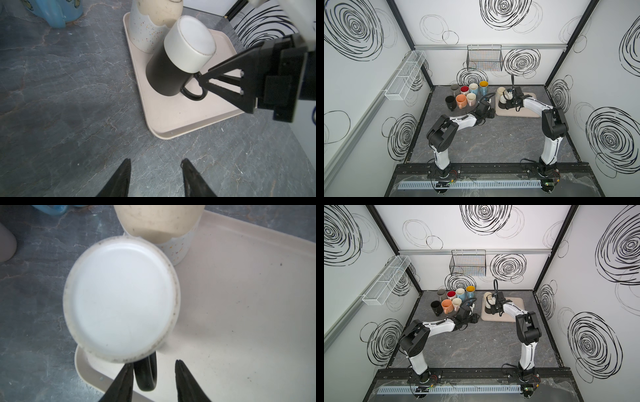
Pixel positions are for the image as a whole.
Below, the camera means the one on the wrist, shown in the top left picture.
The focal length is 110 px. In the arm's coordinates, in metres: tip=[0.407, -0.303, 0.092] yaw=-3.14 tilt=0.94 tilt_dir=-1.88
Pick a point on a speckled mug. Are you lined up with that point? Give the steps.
Speckled mug: pixel (147, 34)
Going straight down, the gripper lands at: (133, 158)
Error right in the picture ≈ -0.001 m
Error up in the picture ≈ 0.196 m
Picture right, in the arm's axes = (cos(yaw), sin(yaw)) = (cos(-3.14), sin(-3.14)) = (-1.000, -0.002)
Picture up, in the arm's axes = (-sin(yaw), cos(yaw)) = (0.002, -1.000)
Move = error right × picture right + error up × picture up = -0.001 × (-1.000, -0.002) + 0.196 × (0.002, -1.000) = (0.001, -0.196) m
New position = tip + move = (0.407, -0.303) + (0.001, -0.196) = (0.408, -0.499) m
Distance to move = √(0.001² + (-0.196)²) = 0.196 m
Lined up (within 0.02 m)? 0.196 ≥ 0.02, so no
